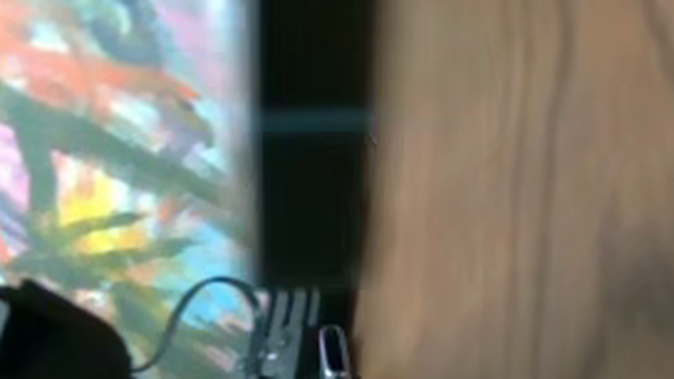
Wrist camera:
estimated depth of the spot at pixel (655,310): 11 in
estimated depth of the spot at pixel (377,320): 16 in
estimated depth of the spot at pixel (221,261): 48 in
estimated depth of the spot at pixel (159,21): 35 in
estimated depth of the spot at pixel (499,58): 17 in
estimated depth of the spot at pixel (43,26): 36 in
